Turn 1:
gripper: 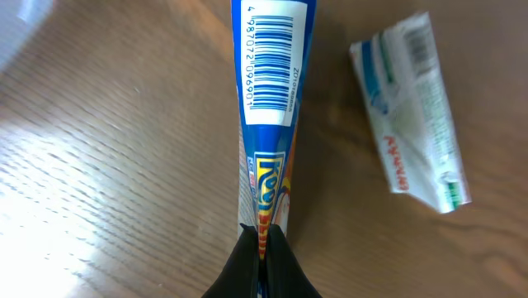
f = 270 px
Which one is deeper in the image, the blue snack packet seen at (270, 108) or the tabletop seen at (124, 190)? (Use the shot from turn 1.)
the tabletop
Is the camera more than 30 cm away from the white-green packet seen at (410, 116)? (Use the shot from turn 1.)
no
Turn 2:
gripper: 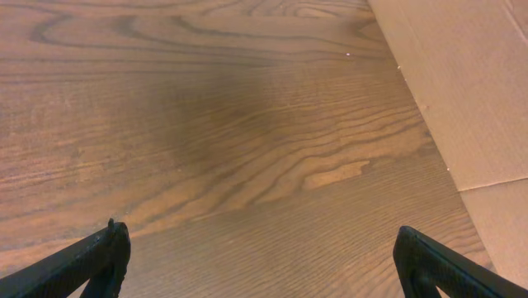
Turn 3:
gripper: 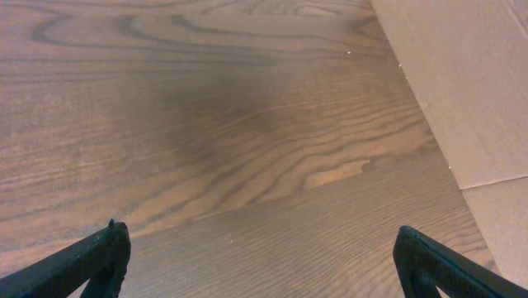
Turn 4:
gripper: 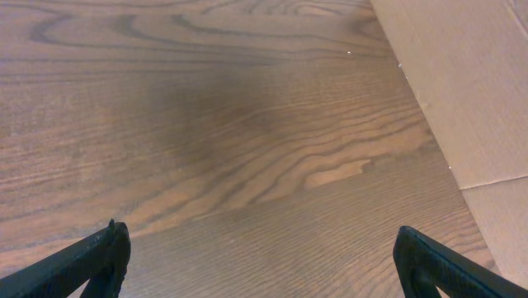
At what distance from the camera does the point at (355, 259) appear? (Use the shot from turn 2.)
around 34.8 cm
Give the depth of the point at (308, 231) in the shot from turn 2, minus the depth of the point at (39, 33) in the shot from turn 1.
18.7 cm
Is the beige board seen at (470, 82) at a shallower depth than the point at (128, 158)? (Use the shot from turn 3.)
no
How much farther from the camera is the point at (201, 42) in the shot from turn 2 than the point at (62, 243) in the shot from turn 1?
22.3 cm
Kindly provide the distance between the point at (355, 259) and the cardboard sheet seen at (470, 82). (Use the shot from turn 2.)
around 32.5 cm
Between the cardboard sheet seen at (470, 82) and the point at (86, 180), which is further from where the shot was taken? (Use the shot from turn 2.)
the cardboard sheet seen at (470, 82)
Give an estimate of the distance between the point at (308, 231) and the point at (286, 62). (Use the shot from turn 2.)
around 25.7 cm
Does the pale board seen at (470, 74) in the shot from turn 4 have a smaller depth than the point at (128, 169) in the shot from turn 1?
no
